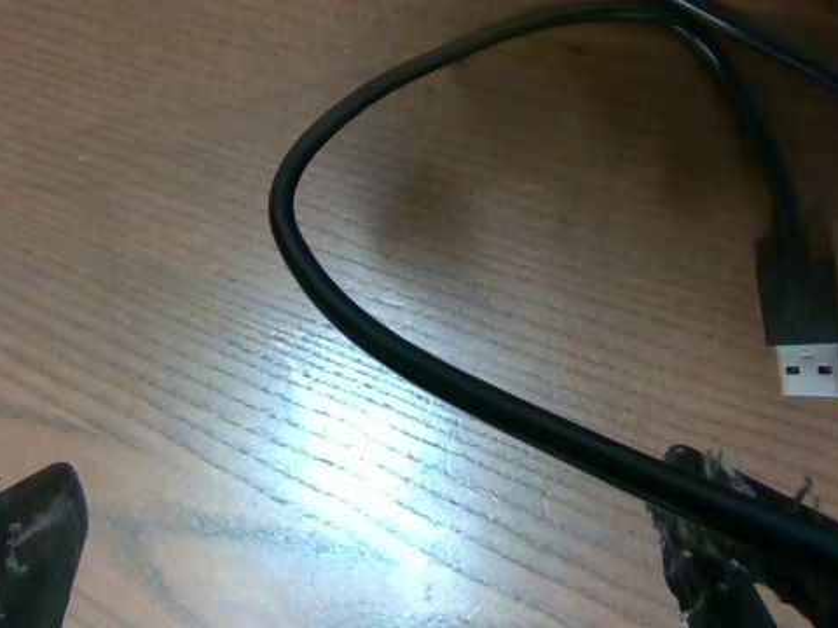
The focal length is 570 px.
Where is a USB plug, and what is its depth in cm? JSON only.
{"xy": [798, 273], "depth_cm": 14.1}
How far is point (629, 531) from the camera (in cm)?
16.6
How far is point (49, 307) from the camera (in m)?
0.206
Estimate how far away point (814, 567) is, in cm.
6.2
